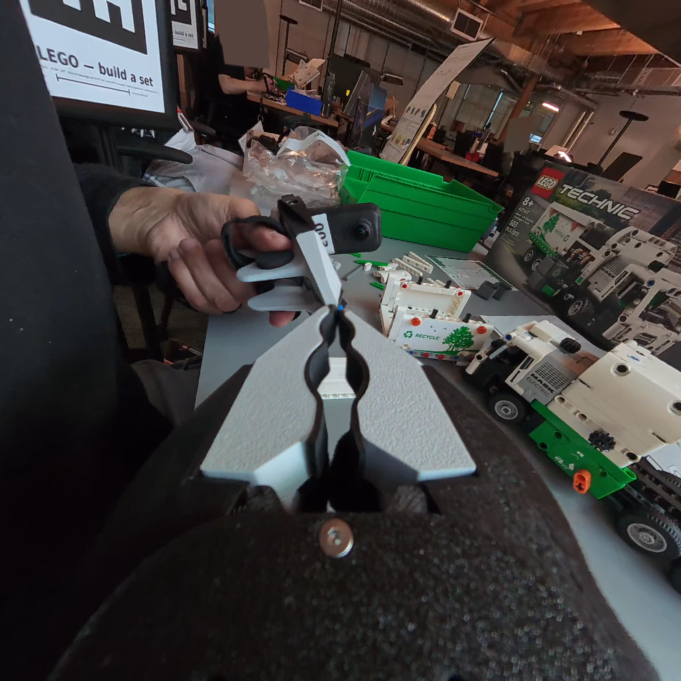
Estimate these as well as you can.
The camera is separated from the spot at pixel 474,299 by 0.446 m.
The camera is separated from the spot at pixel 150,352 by 0.709 m.
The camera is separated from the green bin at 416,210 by 0.527 m.
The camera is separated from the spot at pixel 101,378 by 0.198 m.
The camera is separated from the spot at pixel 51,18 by 0.310 m.
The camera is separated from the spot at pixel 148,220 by 0.246 m.
